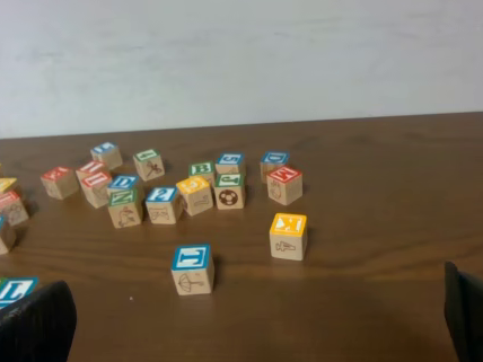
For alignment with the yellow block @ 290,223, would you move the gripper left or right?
right
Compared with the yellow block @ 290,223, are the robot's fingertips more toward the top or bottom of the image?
bottom
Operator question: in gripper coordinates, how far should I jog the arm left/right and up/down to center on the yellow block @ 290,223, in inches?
right 1.3 inches / down 4.2 inches
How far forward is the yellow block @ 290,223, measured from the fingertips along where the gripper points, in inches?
approx. 8.5 inches
